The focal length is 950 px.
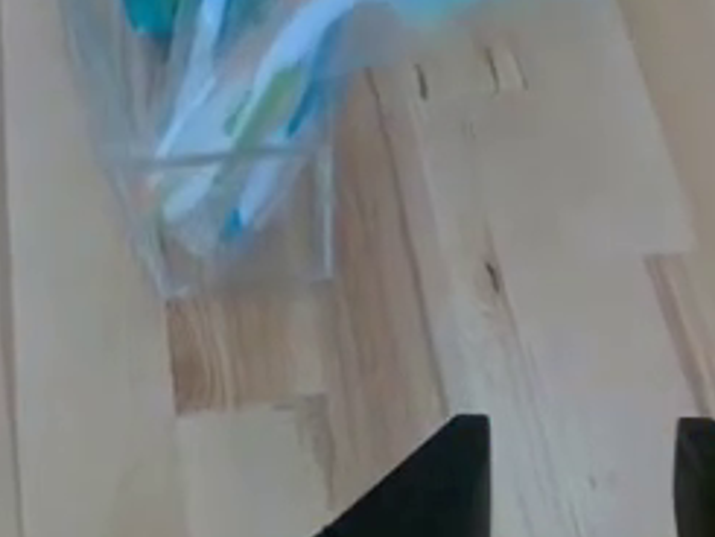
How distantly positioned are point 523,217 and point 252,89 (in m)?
0.133

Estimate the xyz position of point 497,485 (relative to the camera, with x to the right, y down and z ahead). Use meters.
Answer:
(0.042, 0.064, 0.275)

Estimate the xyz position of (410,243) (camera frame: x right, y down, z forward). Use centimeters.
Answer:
(1.8, -0.8, 30.7)

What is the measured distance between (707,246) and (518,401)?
8.7cm

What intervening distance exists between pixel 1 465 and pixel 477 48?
0.204 metres

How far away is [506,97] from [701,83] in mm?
74

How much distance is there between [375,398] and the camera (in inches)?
11.24

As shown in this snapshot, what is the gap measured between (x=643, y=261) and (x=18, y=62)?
216 mm

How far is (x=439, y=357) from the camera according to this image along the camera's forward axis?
0.955 ft

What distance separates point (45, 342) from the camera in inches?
11.47

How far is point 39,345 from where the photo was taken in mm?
291

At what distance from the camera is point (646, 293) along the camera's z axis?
11.84 inches

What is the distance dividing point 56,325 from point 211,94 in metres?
0.101

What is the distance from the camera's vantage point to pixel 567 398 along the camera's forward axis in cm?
28.6

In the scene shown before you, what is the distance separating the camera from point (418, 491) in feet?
0.273

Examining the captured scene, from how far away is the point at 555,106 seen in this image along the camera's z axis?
1.081ft

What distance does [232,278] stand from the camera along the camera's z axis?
11.83 inches

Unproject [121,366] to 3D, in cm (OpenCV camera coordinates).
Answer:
(-6.7, 2.9, 28.9)
